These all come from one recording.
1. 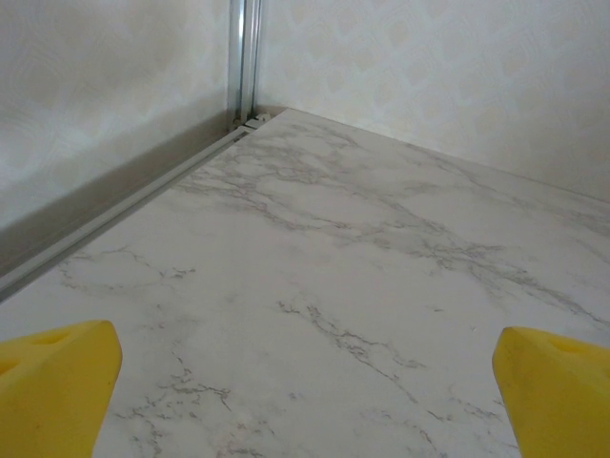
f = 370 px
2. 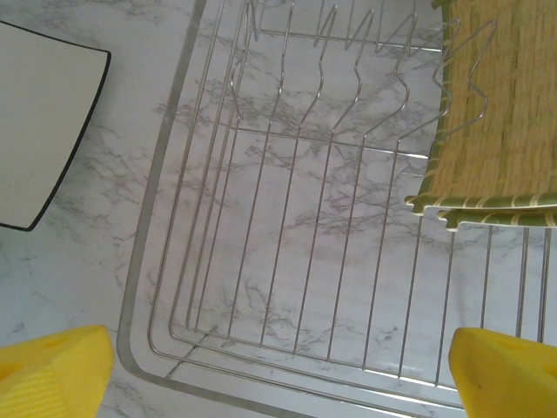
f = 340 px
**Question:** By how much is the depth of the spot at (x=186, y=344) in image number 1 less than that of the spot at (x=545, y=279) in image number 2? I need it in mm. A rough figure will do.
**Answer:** 95 millimetres

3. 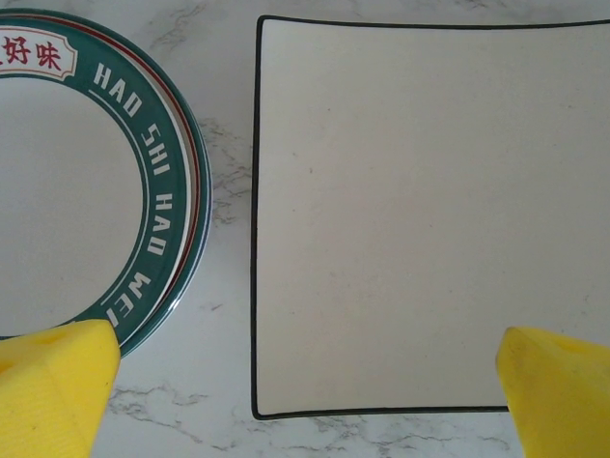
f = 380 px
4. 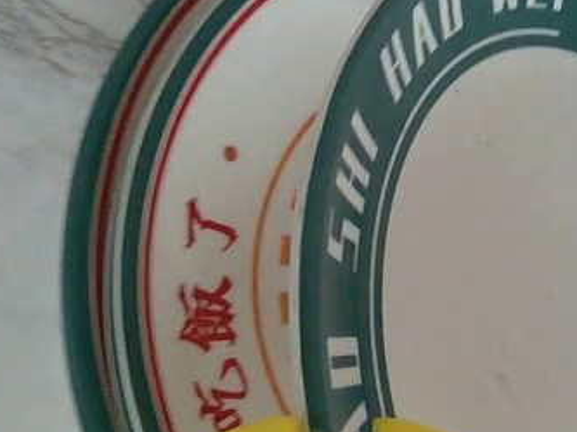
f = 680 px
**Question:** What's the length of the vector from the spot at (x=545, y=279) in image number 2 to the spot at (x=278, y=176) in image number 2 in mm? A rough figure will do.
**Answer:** Around 263 millimetres

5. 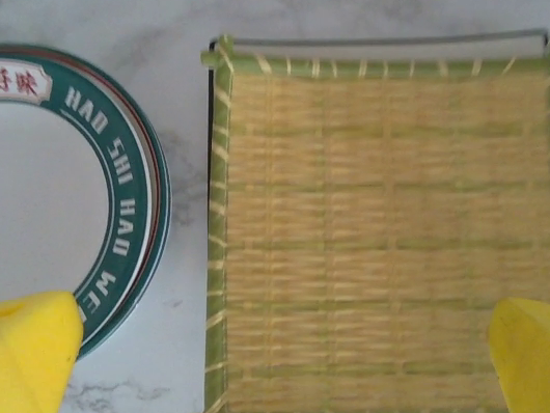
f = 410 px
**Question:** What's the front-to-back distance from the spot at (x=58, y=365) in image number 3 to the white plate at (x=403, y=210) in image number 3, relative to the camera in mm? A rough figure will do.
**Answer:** Around 149 millimetres

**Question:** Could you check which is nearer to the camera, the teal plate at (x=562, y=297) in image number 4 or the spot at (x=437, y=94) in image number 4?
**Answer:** The spot at (x=437, y=94) in image number 4

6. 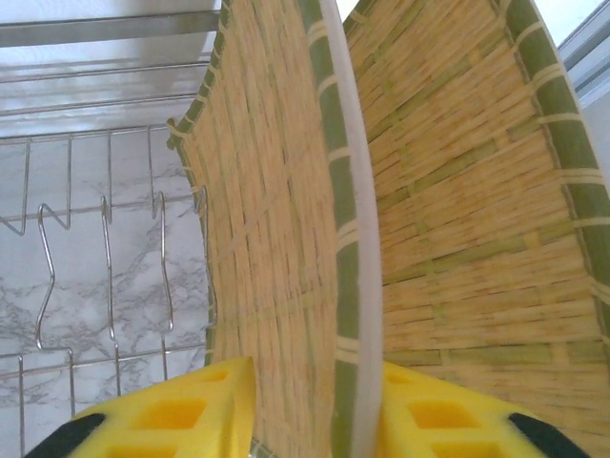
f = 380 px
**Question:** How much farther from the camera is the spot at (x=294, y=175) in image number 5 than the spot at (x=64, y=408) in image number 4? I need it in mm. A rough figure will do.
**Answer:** 98 millimetres

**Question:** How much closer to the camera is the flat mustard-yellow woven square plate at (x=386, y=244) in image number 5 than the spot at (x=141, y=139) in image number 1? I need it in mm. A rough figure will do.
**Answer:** 148 millimetres

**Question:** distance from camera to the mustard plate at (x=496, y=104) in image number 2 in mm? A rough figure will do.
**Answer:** Around 261 millimetres

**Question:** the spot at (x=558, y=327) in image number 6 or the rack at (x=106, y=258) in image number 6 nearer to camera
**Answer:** The spot at (x=558, y=327) in image number 6

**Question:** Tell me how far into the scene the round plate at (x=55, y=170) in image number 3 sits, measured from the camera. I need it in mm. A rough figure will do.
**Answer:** Around 198 millimetres

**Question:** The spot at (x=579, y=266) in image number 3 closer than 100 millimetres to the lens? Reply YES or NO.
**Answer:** NO

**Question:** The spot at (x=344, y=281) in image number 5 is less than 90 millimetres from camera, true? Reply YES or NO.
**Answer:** NO

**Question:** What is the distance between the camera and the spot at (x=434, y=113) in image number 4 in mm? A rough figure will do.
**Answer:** Around 134 millimetres

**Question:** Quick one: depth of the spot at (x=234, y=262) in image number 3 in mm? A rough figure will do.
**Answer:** Around 220 millimetres

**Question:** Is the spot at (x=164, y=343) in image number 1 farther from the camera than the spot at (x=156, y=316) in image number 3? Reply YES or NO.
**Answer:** YES

